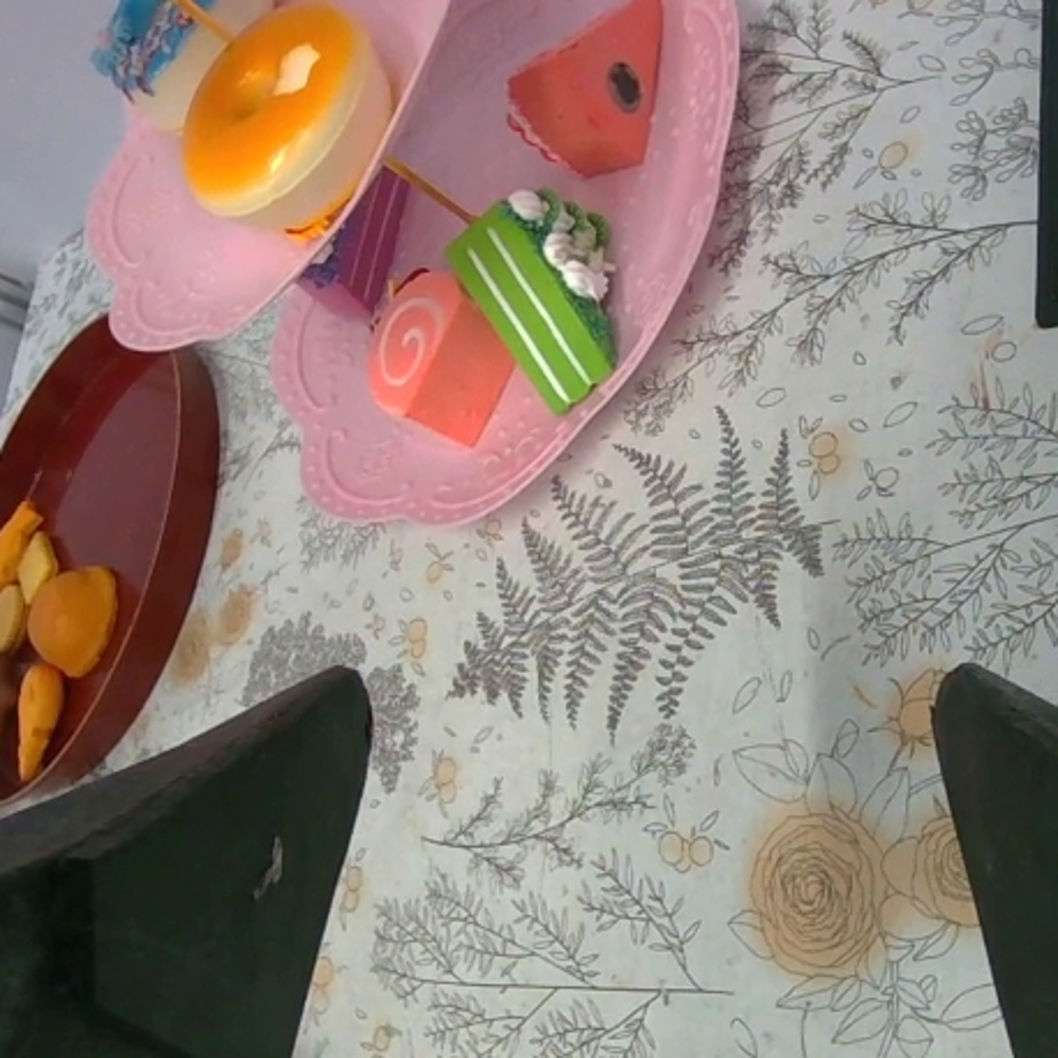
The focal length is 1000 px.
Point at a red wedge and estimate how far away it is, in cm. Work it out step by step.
Location: (597, 88)
Edges: (509, 88), (657, 88)
Apparent size = 657 - 509 = 148 px
Actual size ~ 5.5 cm
Depth = focal length * actual size / apparent size = 1000 * 5.5 / 148 = 37.2 cm
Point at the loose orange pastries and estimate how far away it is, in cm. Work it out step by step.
Location: (72, 620)
Edges: (72, 569), (72, 677)
Apparent size = 677 - 569 = 108 px
Actual size ~ 6.1 cm
Depth = focal length * actual size / apparent size = 1000 * 6.1 / 108 = 56.5 cm
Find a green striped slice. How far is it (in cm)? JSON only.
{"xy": [534, 287], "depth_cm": 34.0}
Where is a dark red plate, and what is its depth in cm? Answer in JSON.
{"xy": [139, 449], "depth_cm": 59.9}
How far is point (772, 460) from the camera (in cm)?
30.3
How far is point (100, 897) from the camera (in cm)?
7.8
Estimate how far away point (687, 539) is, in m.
0.32
